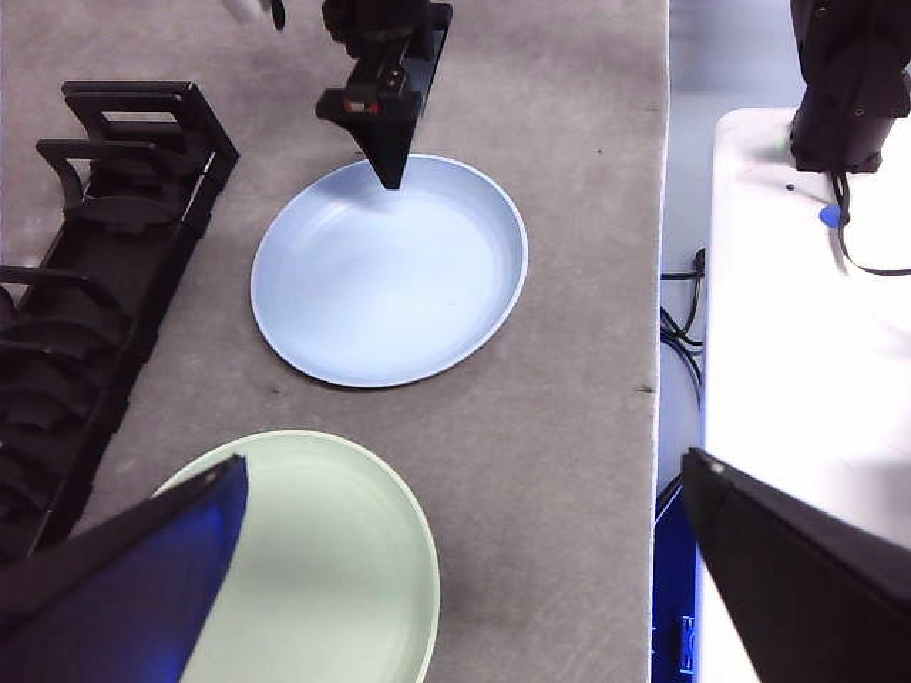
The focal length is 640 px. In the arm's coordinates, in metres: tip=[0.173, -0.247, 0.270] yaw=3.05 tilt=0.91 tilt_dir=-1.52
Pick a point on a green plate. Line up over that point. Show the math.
Green plate: pixel (312, 568)
Where the gripper would land: (556, 632)
Error right in the picture ≈ -0.139 m
Error up in the picture ≈ 0.036 m
Picture right, in the arm's axes = (cos(yaw), sin(yaw)) = (cos(3.05), sin(3.05)) = (-0.996, 0.091)
Picture up, in the arm's axes = (-sin(yaw), cos(yaw)) = (-0.091, -0.996)
Move = error right · picture right + error up · picture up = -0.139 · (-0.996, 0.091) + 0.036 · (-0.091, -0.996) = (0.135, -0.049) m
Target = tip + move = (0.173, -0.247) + (0.135, -0.049) = (0.308, -0.296) m
Length of the move = √(0.135² + (-0.049)²) = 0.144 m
Lined up to begin with (within 0.02 m)? 0.144 ≥ 0.02, so no
